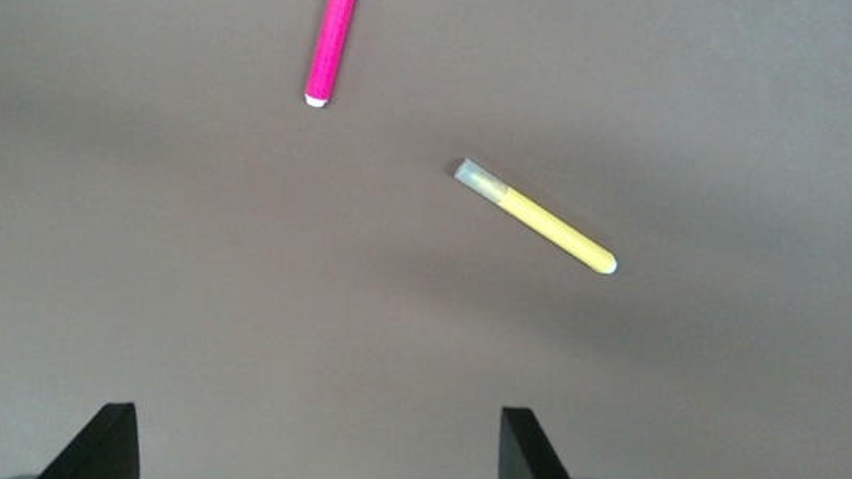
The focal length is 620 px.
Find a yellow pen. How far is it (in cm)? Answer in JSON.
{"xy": [470, 175], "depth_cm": 41.9}
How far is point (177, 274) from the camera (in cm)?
46.4
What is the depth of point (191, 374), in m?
0.493
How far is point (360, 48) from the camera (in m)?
0.403
